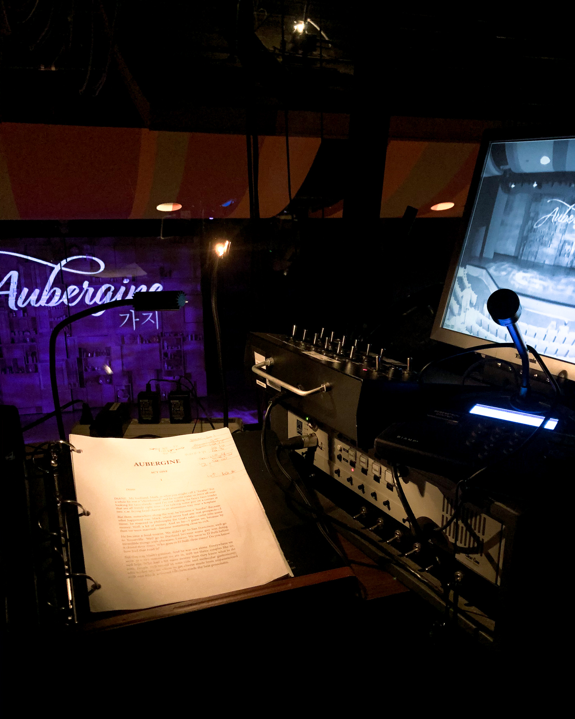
how far behind the microphone at column 509, row 320, depth-wise, is the gooseneck lamp at column 220, row 255 in cm? Digits only.
38.8
how far behind the point at column 118, row 569, depth-wise, is the black control console at column 341, row 377 in cm? Digits only.
11.5
how far behind the three-ring binder at column 65, row 536, depth-wise, is the point at column 78, row 448 in cm? Digits only.
12.4
Say the depth of the open script binder at column 157, row 523. Use cm. Digits only.
73.1
depth from camera for the point at column 445, row 533
Use cm. Digits only.
70.2
